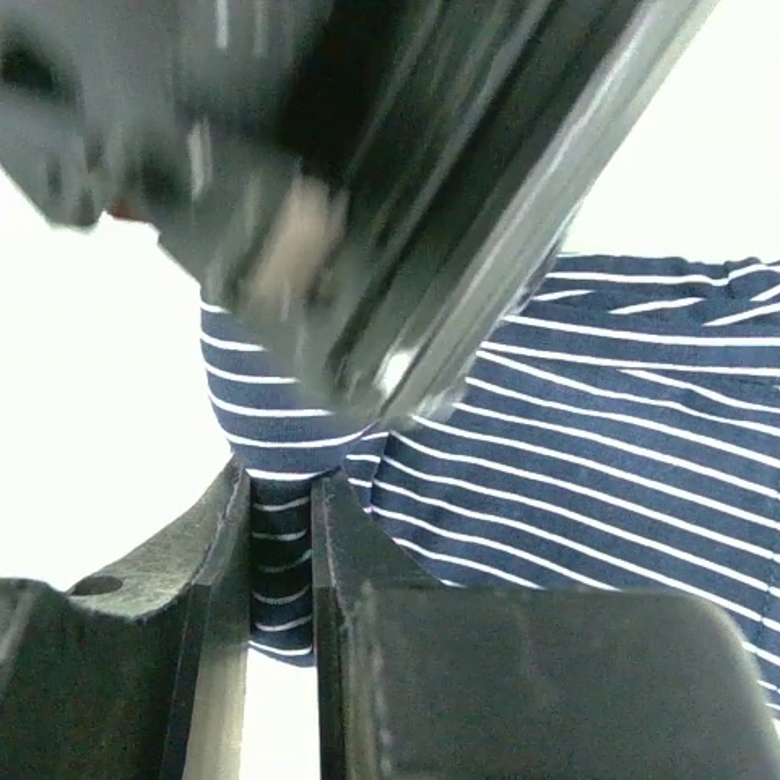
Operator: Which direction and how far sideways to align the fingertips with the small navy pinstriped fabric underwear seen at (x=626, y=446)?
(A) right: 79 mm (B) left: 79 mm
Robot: (A) right: 79 mm
